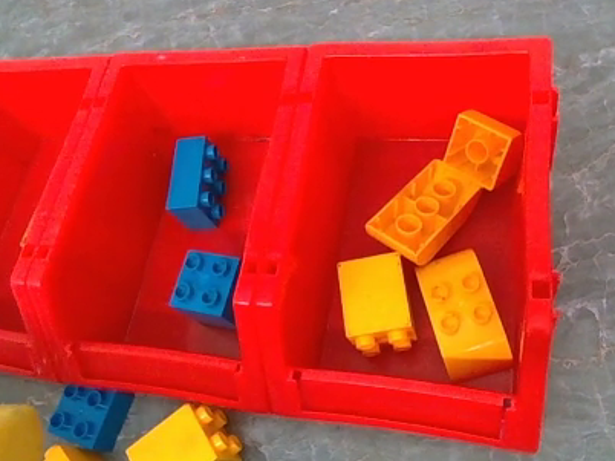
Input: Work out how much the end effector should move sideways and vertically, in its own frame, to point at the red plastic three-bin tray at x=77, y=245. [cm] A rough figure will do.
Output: left by 14 / down by 8
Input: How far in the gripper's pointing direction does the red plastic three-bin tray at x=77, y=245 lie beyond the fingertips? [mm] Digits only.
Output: 202
